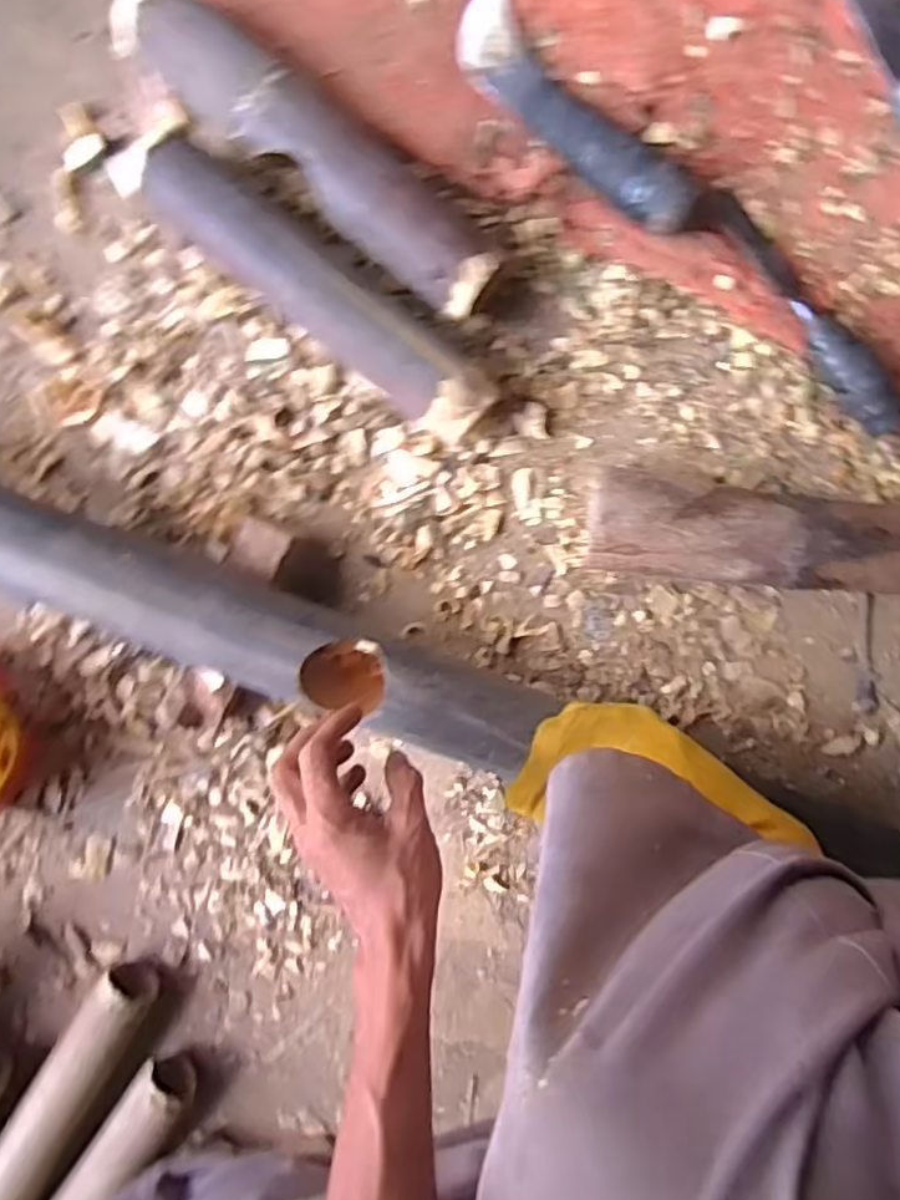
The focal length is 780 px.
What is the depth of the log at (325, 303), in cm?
52.5
